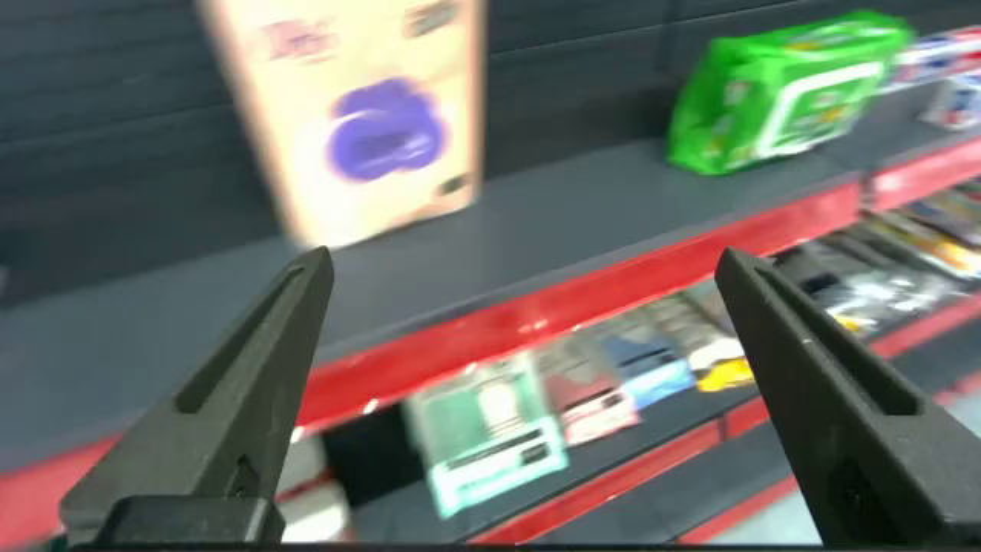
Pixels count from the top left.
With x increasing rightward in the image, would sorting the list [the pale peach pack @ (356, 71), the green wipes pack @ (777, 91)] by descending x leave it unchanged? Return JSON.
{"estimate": "no"}
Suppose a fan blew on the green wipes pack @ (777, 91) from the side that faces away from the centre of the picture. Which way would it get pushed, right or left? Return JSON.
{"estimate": "left"}
